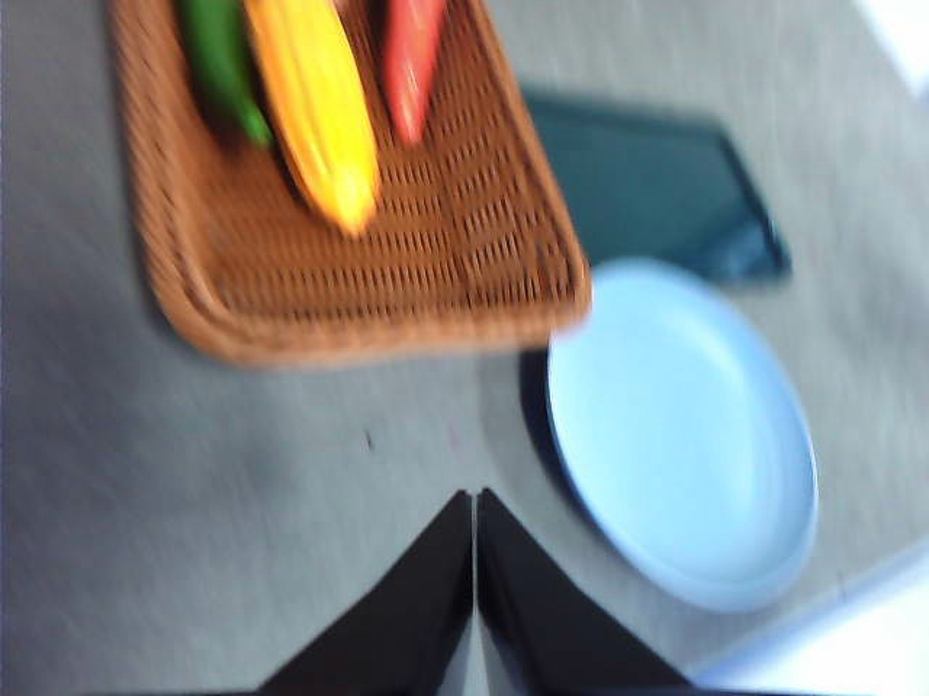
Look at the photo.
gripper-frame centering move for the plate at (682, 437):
Right: 127mm, down: 123mm.
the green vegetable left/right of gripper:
Left.
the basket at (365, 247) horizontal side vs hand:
Left.
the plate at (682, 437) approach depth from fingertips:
258mm.
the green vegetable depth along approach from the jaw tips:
231mm.
